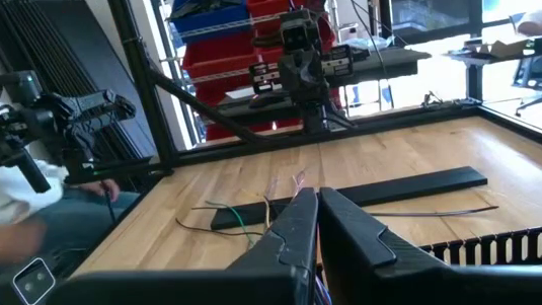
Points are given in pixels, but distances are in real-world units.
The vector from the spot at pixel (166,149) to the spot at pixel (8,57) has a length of 227 cm.
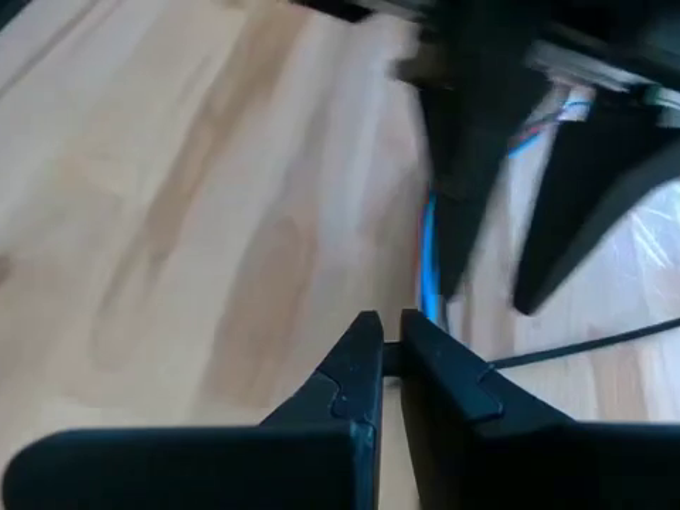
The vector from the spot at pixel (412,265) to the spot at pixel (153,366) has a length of 12 cm.
